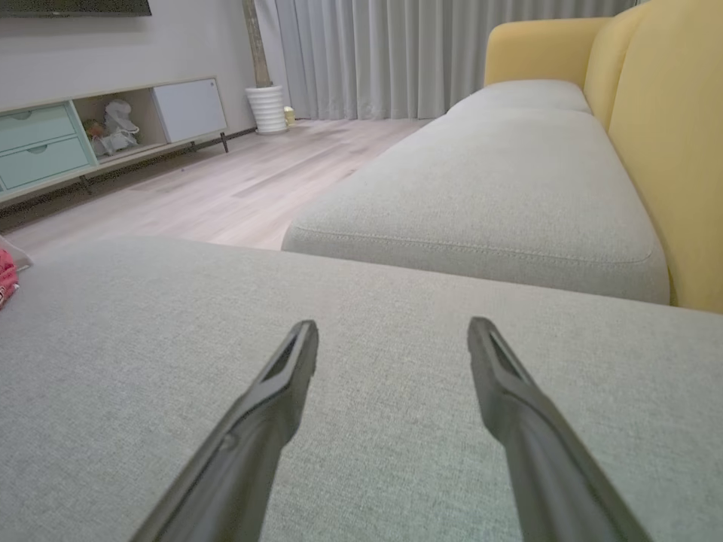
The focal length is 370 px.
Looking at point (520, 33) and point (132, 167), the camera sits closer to point (520, 33).
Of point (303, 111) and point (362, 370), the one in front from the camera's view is point (362, 370).
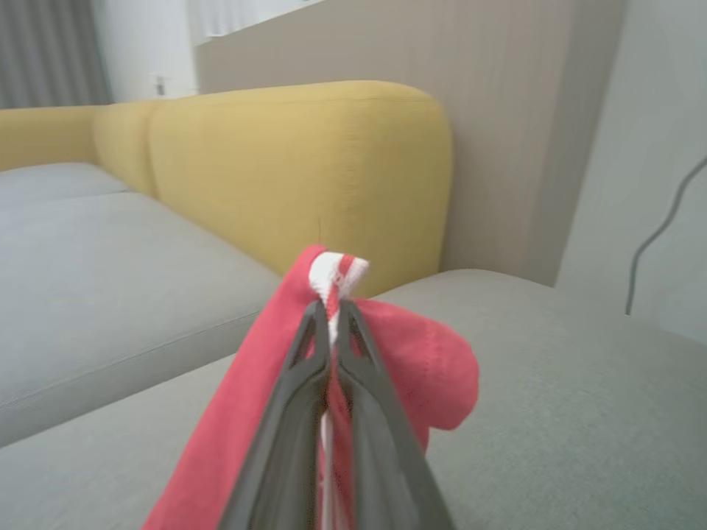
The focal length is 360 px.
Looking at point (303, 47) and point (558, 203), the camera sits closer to point (558, 203).
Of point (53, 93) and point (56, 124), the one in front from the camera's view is point (56, 124).
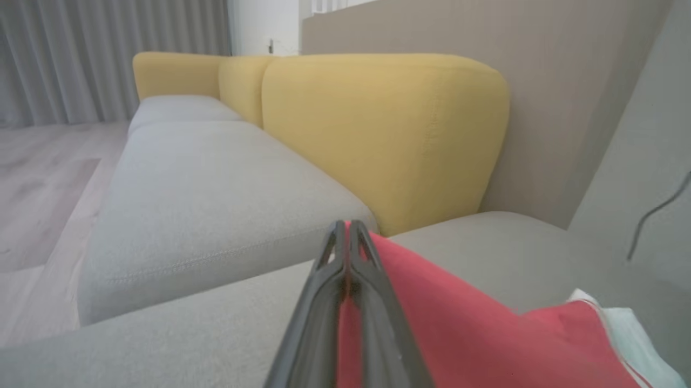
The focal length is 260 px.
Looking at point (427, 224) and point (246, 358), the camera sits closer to point (246, 358).
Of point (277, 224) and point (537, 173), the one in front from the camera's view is point (277, 224).
